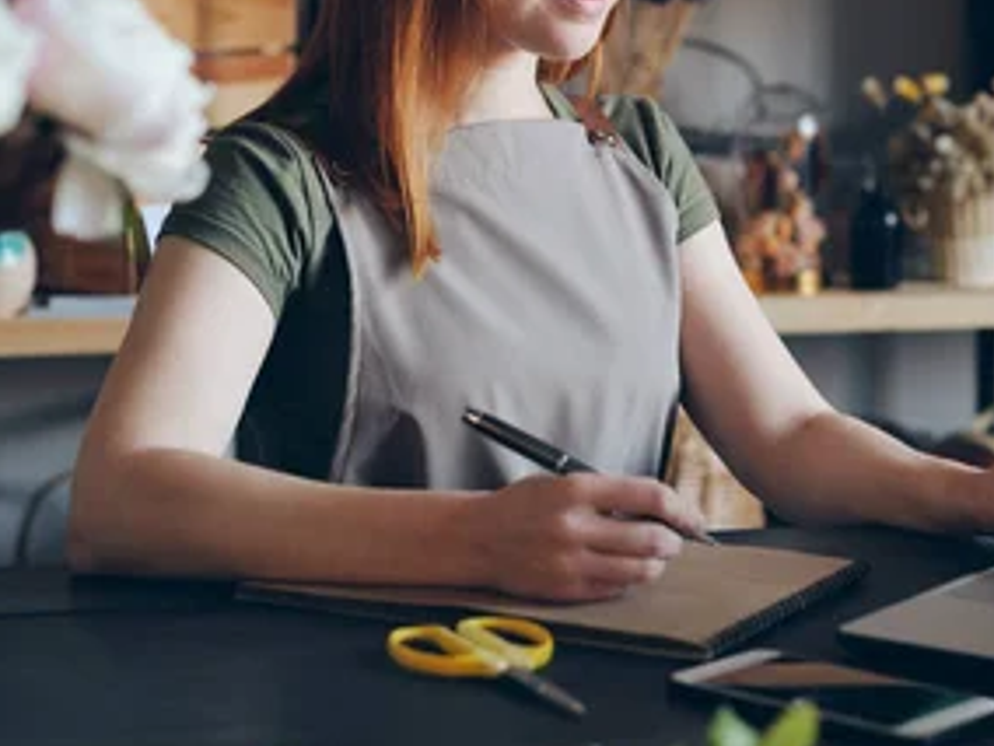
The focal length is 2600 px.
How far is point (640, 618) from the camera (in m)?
1.417
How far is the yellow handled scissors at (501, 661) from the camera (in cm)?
131.0
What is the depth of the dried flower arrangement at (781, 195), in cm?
297.3
